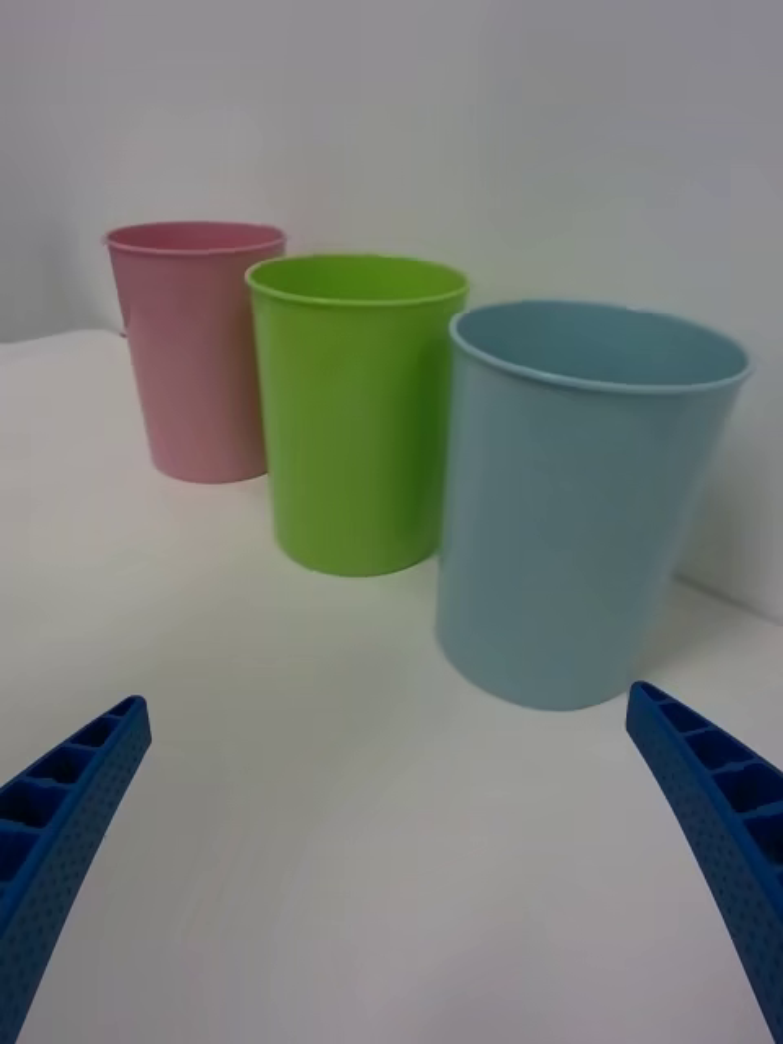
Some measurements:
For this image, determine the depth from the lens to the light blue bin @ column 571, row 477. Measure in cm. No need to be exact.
32 centimeters.
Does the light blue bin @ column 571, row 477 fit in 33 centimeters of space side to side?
Yes.
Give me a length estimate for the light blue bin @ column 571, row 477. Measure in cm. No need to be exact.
26 centimeters.
